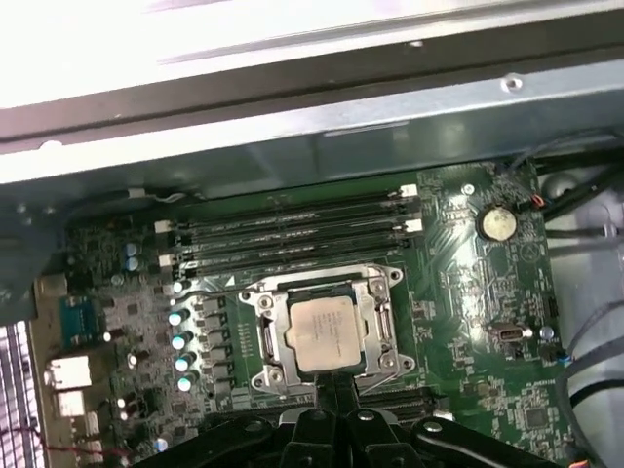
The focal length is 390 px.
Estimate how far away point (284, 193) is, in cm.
24.3
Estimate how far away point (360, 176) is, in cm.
23.3
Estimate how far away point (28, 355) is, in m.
0.212
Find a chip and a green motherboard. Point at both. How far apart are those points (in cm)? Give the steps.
Chip: at (324, 333), depth ≈ 23.4 cm
Green motherboard: at (475, 287), depth ≈ 23.9 cm
Difference in the image plane ≈ 9.8 cm
Depth difference = 23.9 − 23.4 = 0.5 cm
Distance = √(difference in the image plane² + depth difference²) = √(9.8² + 0.5²) = 9.8 cm
